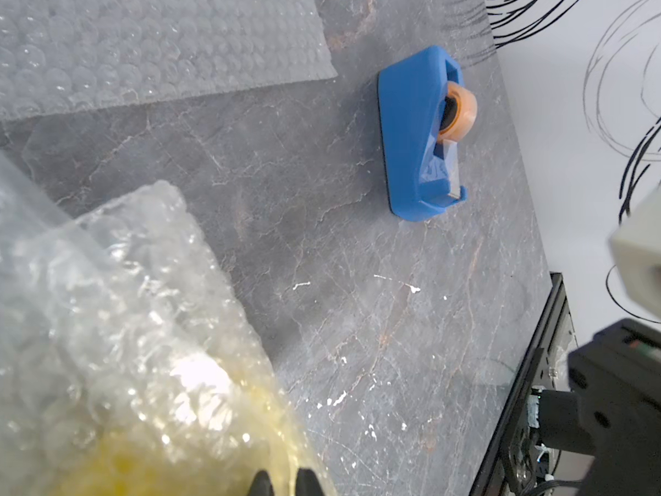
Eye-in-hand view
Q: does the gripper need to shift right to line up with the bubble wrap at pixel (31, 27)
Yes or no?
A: no
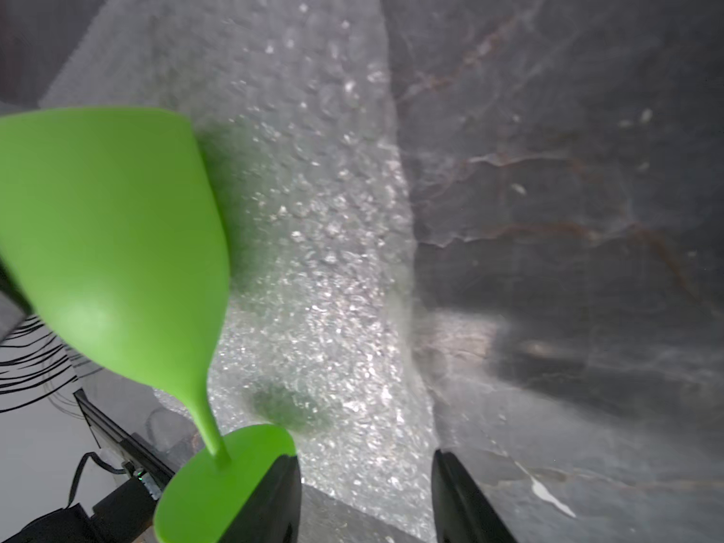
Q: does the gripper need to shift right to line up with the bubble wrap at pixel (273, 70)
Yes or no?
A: no
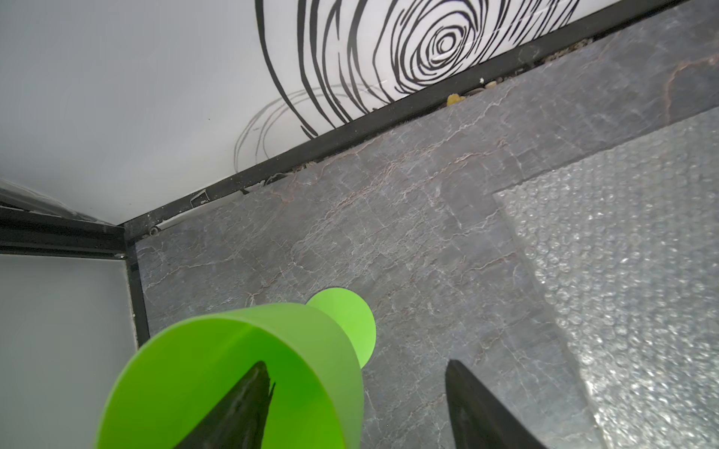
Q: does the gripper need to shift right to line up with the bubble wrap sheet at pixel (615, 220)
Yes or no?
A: yes
